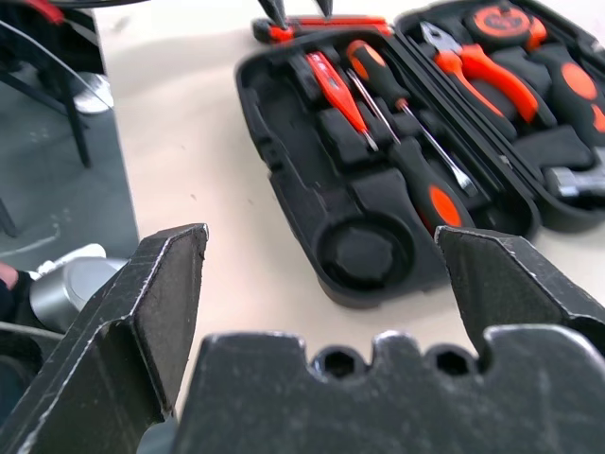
Please tell me the depth of the point at 319,195 as seen from the camera.
Answer:
Approx. 9.5 inches.
Estimate the distance from the camera to the point at 161,27.
Answer:
Approx. 16.3 inches.
Depth check: which is nearer the camera, the point at 102,29 or the point at 368,66?
Answer:
The point at 368,66.
Depth estimate for the point at 141,206, please.
Answer:
Approx. 10.8 inches.
What depth does the camera see the point at 455,124 at?
Answer:
Approx. 10.4 inches.
Depth of the point at 505,138 from the viewer?
Answer:
Approx. 10.1 inches.
